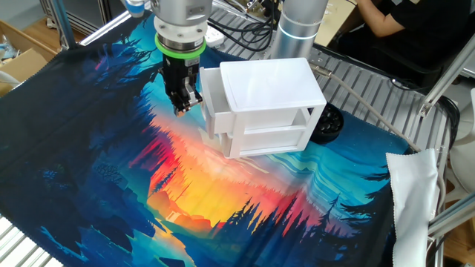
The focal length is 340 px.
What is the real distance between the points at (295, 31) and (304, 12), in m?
0.068
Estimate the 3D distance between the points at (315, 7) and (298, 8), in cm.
4.7
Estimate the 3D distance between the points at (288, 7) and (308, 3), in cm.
6.8
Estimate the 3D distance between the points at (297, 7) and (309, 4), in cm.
3.5
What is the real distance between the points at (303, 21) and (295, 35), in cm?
5.7
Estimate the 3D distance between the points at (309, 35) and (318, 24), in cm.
4.2
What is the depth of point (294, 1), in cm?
95.7
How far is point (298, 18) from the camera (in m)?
0.978
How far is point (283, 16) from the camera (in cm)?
102.5
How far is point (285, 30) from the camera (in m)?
1.033
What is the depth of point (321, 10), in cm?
96.1
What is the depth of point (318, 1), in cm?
93.1
